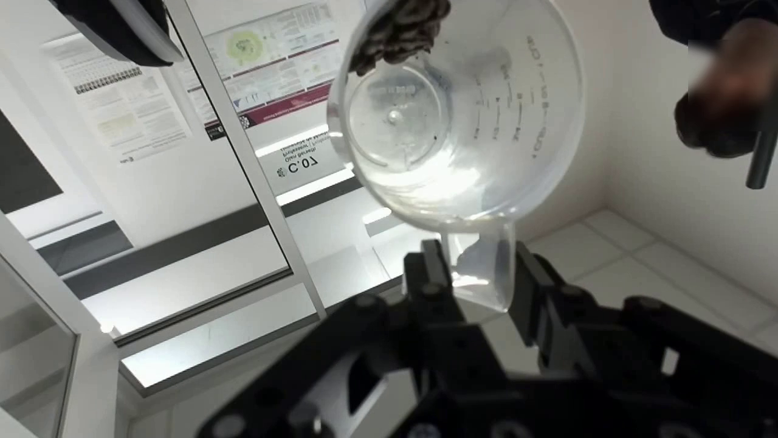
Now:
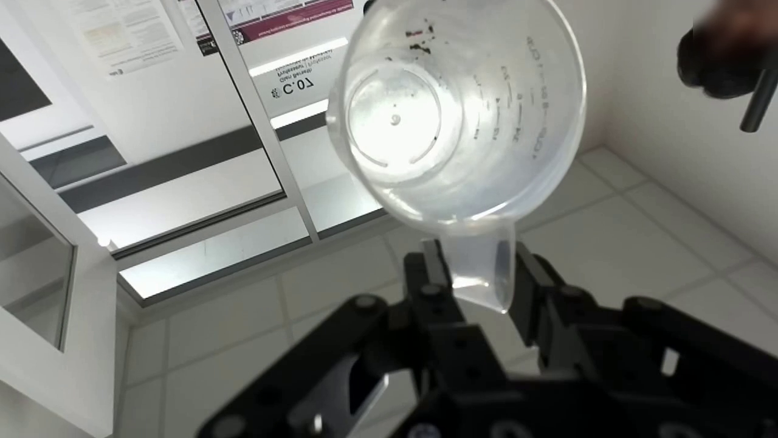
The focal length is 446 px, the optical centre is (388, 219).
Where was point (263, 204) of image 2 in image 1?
[269, 282]
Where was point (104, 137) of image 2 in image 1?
[112, 222]
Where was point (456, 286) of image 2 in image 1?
moved
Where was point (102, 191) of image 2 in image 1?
[107, 276]
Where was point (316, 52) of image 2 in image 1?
[319, 132]
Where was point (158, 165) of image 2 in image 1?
[165, 248]
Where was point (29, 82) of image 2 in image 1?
[42, 173]
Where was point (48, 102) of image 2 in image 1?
[60, 191]
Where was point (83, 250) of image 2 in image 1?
[86, 339]
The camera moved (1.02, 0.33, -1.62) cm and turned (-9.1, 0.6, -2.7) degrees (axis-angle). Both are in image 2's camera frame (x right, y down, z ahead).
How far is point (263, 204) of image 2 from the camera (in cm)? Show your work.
In image 1: (269, 282)
Lens distortion: small
Without the rotation = (269, 282) rotated by (9.1, -0.6, 2.7) degrees = (264, 205)
Parallax in x = 264 - 263 = 1 px, too small to triangulate
Depth by eye: about 290.3 cm
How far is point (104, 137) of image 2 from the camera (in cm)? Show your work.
In image 1: (112, 222)
Lens distortion: small
Without the rotation = (112, 222) rotated by (9.1, -0.6, 2.7) degrees = (103, 137)
Parallax in x = 103 - 104 = -1 px, too small to triangulate
Depth by eye: about 241.1 cm
